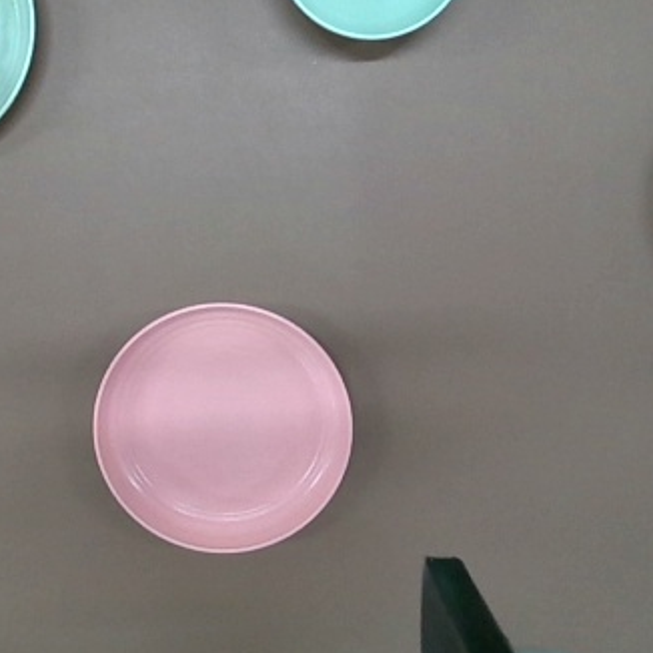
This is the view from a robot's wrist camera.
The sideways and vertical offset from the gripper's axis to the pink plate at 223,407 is 7 mm to the left and 76 mm down.
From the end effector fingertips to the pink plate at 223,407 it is 448 mm.
